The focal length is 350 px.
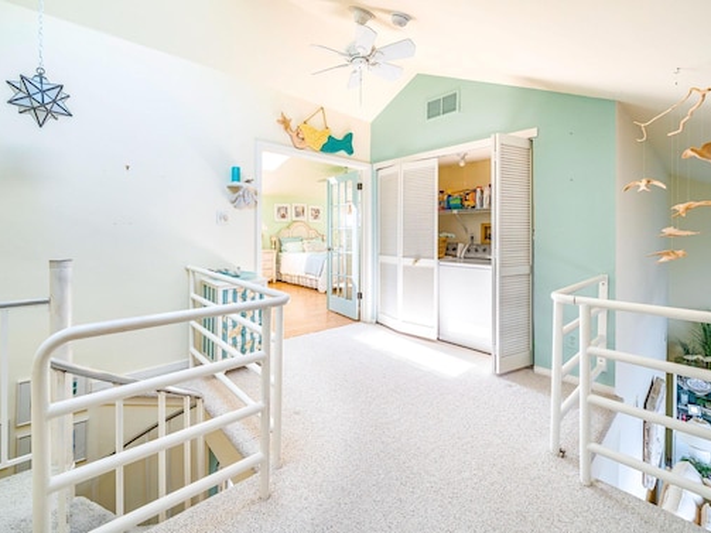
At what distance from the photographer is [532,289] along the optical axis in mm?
3341

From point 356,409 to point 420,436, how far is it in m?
0.47

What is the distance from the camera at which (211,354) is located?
2.82m

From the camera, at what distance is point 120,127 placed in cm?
254

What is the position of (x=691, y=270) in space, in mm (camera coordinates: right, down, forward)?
(4393, 56, 5058)

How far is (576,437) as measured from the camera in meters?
2.13

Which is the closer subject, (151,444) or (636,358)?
(151,444)

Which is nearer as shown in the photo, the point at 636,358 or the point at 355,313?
the point at 636,358

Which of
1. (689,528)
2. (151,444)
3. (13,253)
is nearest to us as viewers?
(151,444)

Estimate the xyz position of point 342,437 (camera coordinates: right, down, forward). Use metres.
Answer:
(-0.08, 0.99, 2.05)

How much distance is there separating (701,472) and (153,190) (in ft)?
20.9

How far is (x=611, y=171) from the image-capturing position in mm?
2858

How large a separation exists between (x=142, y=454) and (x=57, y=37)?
2804 millimetres

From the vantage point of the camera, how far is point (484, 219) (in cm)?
447

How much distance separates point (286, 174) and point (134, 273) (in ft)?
16.9

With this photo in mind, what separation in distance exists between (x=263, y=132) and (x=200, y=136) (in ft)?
2.12

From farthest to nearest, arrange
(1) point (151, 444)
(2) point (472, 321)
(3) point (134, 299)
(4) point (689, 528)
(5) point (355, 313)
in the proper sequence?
(5) point (355, 313), (2) point (472, 321), (3) point (134, 299), (4) point (689, 528), (1) point (151, 444)

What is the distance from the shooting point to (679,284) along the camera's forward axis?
16.9 feet

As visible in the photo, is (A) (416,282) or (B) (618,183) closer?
(B) (618,183)

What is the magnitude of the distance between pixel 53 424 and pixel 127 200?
182cm

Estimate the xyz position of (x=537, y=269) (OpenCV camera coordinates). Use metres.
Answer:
(1.60, 0.03, 3.30)

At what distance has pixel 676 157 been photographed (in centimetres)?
413

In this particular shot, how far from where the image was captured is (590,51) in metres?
2.06
